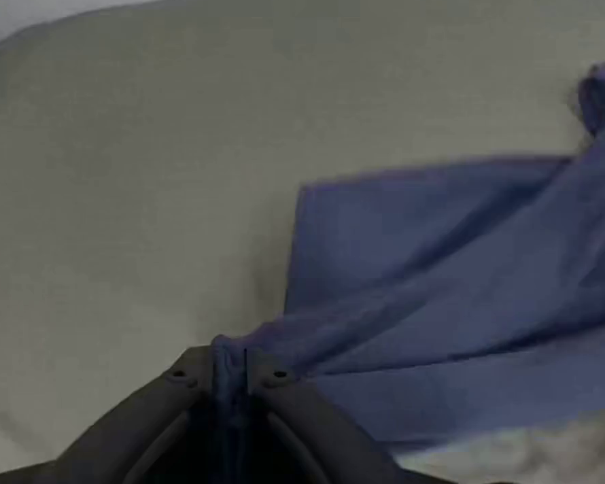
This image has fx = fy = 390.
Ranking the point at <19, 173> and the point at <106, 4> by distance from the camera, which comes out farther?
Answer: point at <106, 4>
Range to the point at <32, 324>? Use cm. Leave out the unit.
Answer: 23.3
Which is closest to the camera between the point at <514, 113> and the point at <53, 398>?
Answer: point at <53, 398>
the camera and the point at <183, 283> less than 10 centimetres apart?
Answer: no
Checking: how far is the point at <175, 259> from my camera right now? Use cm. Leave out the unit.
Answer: 26.5
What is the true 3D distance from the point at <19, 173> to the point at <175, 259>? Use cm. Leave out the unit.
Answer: 24.7
